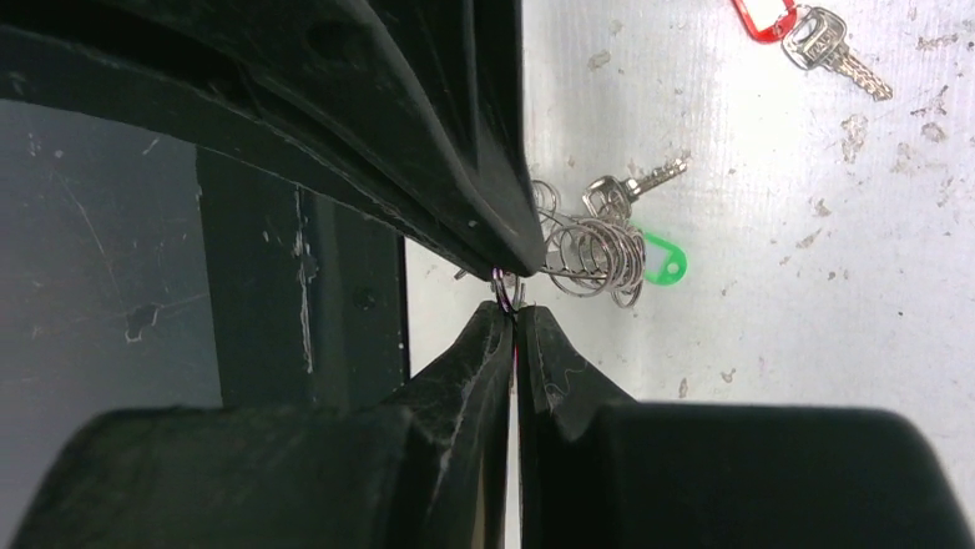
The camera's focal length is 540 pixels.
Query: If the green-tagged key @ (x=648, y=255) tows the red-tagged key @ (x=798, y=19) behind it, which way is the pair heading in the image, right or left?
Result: left
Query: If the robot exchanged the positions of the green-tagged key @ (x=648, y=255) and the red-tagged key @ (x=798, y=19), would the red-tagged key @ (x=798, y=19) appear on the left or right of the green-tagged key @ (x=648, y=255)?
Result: left
